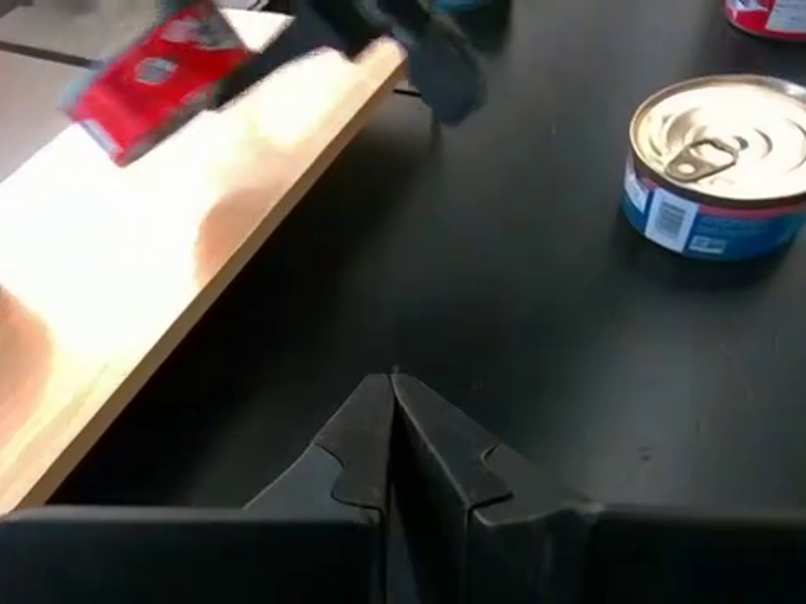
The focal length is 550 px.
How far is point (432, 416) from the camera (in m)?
0.083
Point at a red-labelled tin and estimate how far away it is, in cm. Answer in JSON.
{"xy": [145, 93], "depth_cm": 21.9}
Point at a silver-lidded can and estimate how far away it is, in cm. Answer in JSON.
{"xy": [746, 141], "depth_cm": 23.8}
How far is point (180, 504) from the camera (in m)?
0.243
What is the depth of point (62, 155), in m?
0.358
